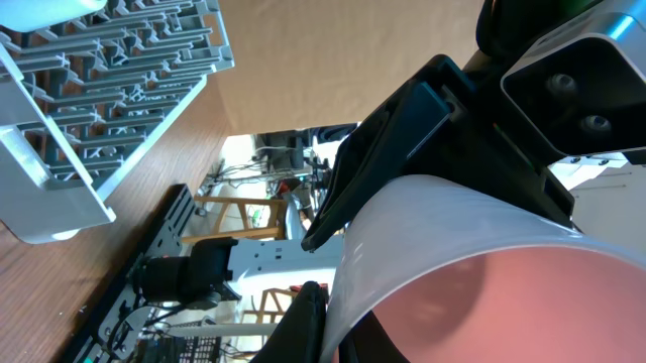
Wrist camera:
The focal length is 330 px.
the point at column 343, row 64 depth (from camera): 84.4cm
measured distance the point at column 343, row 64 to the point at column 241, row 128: 34.0cm
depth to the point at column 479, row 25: 19.1cm
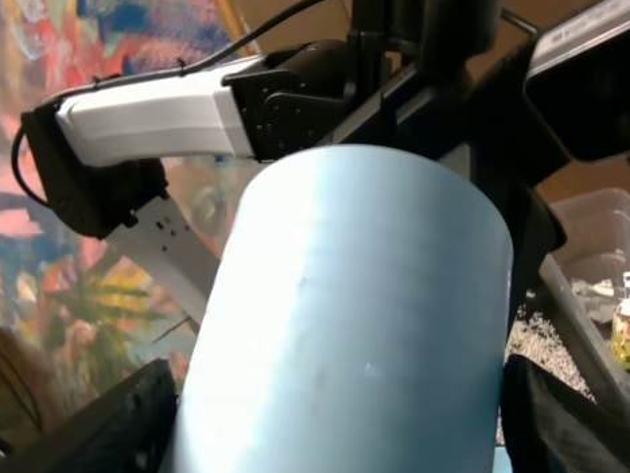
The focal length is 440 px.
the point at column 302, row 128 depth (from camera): 24.4cm
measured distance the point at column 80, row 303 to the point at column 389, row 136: 136.8cm
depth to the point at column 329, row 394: 7.4cm
